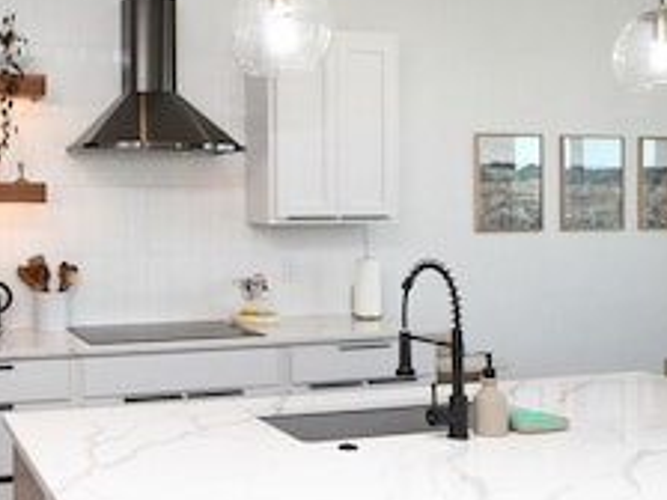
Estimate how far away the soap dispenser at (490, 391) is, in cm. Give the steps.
Endpoints: (491, 352), (490, 436)
Physical span: about 18.4 cm
Span in the image = sqrt((491 - 490)^2 + (436 - 352)^2) = 84 px
Focal length: about 1070 px
Distance = focal length * physical span / span in the image = 1070 * 18.4 / 84 = 234.4 cm
